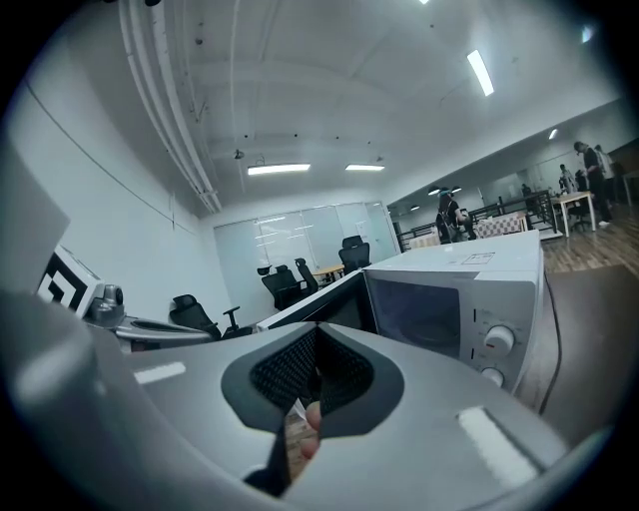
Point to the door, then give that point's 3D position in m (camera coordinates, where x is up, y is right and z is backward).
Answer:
(315, 304), at (-0.114, -0.010, -0.301)

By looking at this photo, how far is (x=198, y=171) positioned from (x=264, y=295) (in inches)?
108.84

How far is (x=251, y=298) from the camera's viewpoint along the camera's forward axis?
3.168 m

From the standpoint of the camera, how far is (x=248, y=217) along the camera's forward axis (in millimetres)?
3413

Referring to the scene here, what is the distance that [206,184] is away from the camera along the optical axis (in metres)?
2.049

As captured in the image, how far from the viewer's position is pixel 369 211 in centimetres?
482.5

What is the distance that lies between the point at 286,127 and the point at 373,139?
93.29 inches

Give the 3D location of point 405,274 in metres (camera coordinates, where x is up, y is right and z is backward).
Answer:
(-0.056, 0.191, -0.307)

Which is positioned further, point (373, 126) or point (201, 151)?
point (373, 126)

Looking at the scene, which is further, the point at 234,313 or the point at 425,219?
the point at 425,219

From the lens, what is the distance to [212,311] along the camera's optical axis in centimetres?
233.5

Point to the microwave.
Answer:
(470, 300)

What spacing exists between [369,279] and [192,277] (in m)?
2.741

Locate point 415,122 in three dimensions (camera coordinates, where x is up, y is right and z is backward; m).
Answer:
(3.221, 2.419, -2.739)

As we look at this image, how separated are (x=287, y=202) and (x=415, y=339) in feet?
13.057

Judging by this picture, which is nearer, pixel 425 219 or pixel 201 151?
pixel 201 151

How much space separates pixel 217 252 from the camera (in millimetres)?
3048

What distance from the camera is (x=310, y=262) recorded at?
3811mm

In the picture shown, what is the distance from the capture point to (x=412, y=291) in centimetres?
31.0
